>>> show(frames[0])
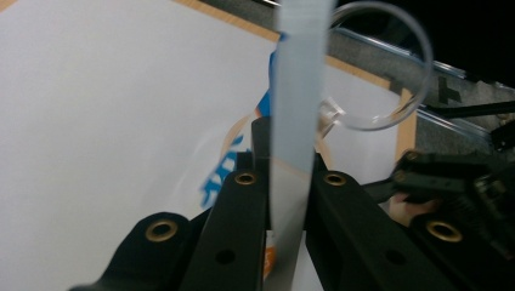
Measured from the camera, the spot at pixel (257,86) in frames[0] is 333 millimeters away.
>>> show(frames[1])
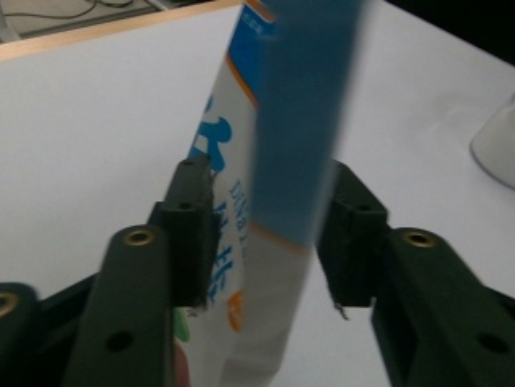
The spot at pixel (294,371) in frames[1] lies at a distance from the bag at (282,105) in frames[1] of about 158 millimeters.
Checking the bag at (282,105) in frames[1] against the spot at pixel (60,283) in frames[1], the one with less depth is the bag at (282,105) in frames[1].
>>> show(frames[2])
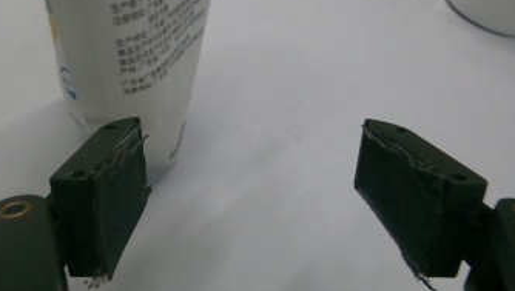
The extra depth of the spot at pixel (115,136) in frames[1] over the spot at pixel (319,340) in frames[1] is 67 millimeters.
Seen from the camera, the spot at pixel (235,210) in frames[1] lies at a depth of 93 millimeters.
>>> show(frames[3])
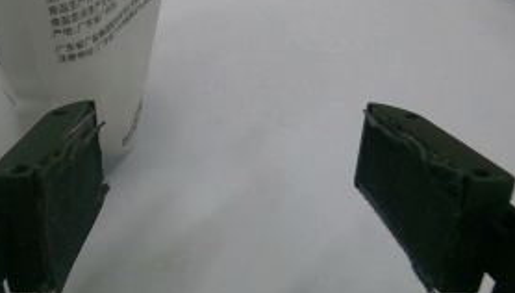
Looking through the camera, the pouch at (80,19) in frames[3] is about 102 millimeters away.
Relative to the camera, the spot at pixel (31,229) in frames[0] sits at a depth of 218 millimeters.
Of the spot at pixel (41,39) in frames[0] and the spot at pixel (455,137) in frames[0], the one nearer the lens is the spot at pixel (41,39) in frames[0].
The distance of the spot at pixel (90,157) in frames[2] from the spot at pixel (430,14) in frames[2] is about 323 millimeters.
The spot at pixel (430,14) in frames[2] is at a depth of 308 millimeters.
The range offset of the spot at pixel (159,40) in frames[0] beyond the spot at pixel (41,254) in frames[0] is 125 millimeters.
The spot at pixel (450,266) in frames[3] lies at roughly 81 millimeters from the camera.
